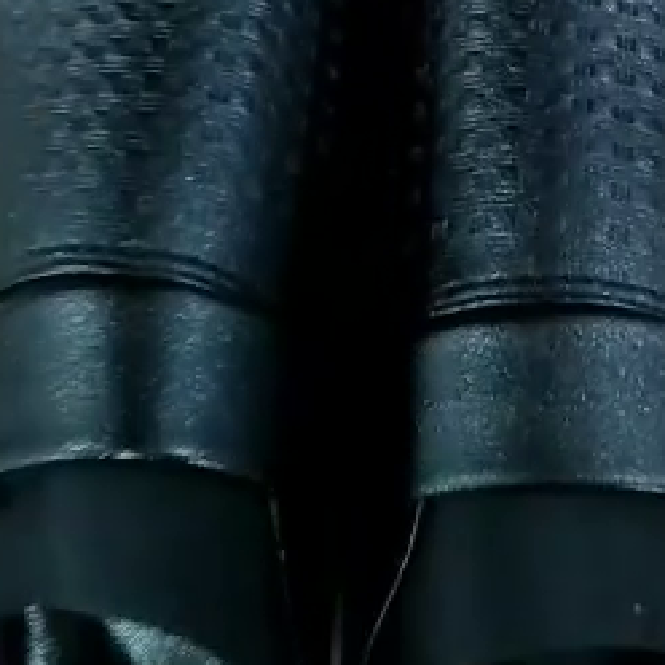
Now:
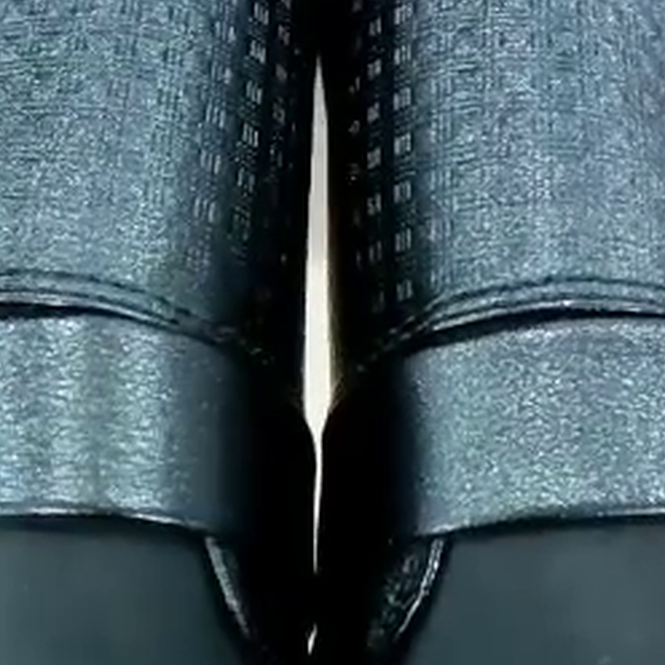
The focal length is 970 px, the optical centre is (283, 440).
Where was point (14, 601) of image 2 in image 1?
moved
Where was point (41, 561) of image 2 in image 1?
moved
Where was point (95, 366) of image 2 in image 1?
moved
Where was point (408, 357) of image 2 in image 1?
on the gripper
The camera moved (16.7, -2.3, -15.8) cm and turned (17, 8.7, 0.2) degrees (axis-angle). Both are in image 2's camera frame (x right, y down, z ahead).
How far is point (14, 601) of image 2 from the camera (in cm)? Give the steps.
In image 1: it moved, so can't triangulate
Depth by eye ≈ 9.4 cm
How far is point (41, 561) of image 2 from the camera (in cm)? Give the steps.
In image 1: it moved, so can't triangulate
Depth by eye ≈ 9.5 cm
